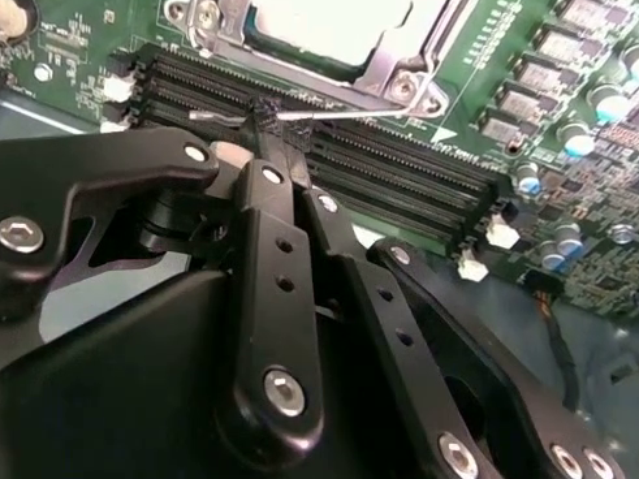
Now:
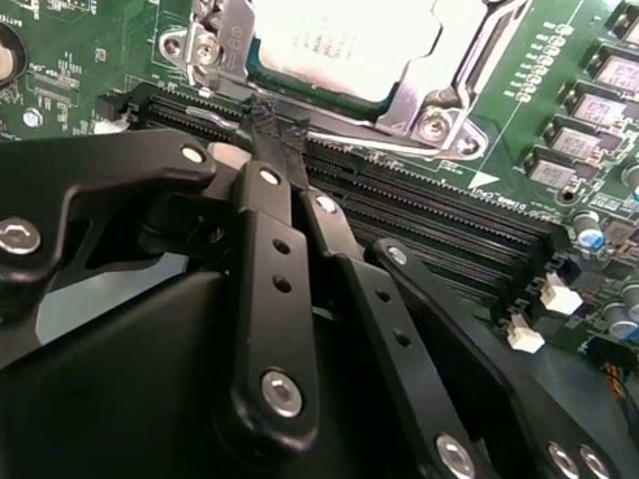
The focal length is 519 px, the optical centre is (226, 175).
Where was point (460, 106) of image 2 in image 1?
[425, 70]
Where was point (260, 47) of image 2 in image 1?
[256, 14]
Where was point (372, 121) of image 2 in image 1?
[351, 82]
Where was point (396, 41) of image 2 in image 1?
[373, 13]
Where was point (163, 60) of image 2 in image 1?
[167, 23]
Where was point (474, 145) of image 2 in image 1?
[436, 104]
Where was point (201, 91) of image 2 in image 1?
[201, 52]
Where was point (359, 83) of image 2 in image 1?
[341, 49]
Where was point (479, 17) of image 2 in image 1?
out of view
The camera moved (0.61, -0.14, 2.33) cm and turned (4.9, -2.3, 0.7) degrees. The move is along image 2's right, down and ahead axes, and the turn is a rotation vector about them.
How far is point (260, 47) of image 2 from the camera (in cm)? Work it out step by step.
In image 1: (256, 14)
Lens distortion: small
With the camera's turn undone = (256, 14) rotated by (-4.9, 2.3, -0.7) degrees = (274, 61)
Disparity in x = 274 − 260 = 14 px
Pixels from centre = 274 − 226 = 48 px
Depth = (focal length × move right − pixels from centre × move ahead) / disparity = (519 × 0.61 − 48 × 2.33) / 14 = (316.59 − 111.84) / 14 = 204.75 / 14 = 14.6 cm
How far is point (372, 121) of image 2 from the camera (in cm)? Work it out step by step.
In image 1: (351, 82)
Lens distortion: small
With the camera's turn undone = (351, 82) rotated by (-4.9, 2.3, -0.7) degrees = (371, 125)
Disparity in y = 125 − 121 = 4 px, too small to triangulate
Estimated depth ≈ 15.0 cm
